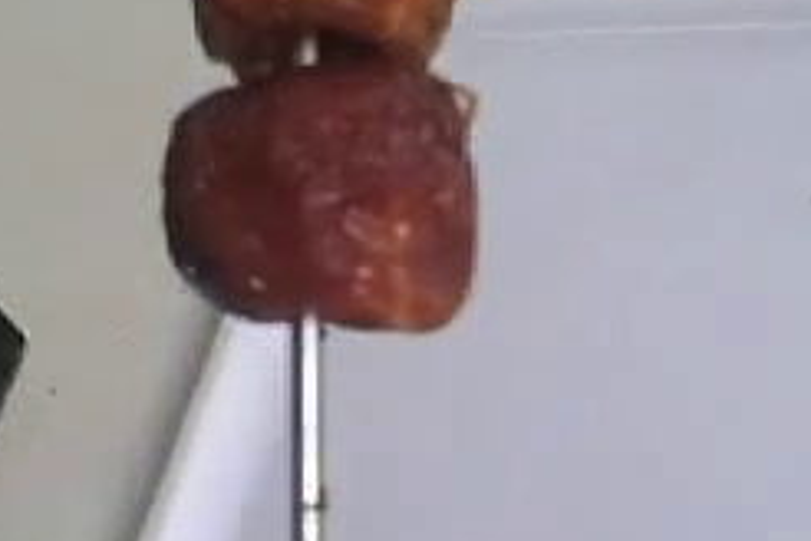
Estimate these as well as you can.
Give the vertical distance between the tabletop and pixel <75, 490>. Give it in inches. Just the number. 0.0
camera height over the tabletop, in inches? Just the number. 11.4
